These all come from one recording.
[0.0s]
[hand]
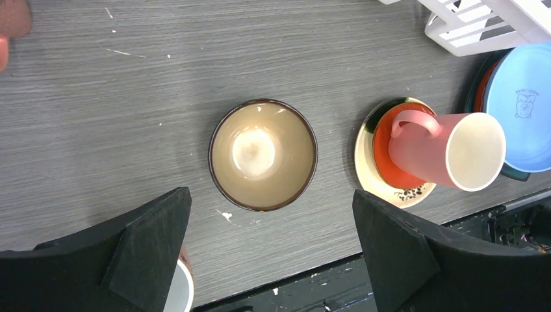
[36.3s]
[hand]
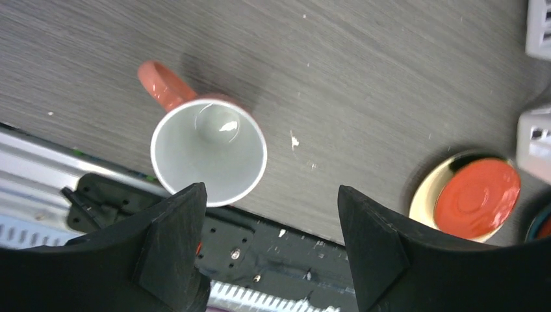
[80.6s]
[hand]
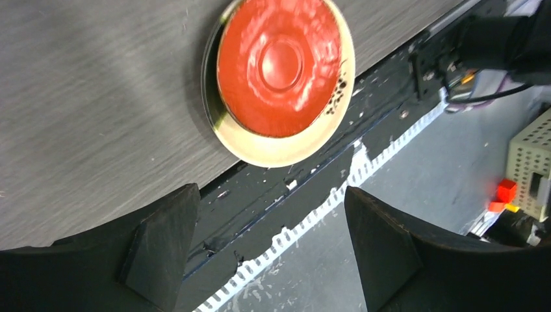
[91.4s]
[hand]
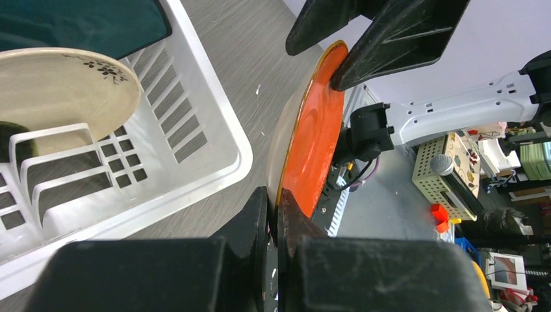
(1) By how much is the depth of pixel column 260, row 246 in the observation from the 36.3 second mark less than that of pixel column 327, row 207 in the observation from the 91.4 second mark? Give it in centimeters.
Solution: 18.4 cm
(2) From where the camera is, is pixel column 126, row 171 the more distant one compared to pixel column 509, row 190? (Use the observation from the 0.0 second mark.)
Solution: no
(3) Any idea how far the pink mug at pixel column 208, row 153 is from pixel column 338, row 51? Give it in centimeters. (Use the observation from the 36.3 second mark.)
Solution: approximately 17.0 cm
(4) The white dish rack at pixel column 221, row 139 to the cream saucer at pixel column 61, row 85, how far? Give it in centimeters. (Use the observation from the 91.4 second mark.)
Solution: approximately 14.0 cm
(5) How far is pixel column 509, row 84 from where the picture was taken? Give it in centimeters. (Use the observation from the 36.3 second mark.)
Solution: approximately 32.8 cm
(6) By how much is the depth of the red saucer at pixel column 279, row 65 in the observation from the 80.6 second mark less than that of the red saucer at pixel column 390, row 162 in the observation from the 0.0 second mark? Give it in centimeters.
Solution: 14.0 cm
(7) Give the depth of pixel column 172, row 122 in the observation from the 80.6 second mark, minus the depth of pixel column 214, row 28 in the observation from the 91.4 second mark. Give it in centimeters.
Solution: -29.0 cm
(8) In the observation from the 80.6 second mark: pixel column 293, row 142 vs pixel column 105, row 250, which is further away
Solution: pixel column 293, row 142
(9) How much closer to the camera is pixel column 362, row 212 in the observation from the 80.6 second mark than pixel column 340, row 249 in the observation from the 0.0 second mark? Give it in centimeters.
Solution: 26.4 cm
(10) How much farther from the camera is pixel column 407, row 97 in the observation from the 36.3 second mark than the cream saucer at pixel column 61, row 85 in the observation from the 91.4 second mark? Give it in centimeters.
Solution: 8.7 cm
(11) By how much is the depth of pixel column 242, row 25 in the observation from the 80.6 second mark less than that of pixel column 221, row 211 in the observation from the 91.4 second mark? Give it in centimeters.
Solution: 20.7 cm
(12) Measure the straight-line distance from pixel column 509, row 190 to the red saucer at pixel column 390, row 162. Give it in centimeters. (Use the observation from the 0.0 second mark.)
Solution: approximately 27.5 cm
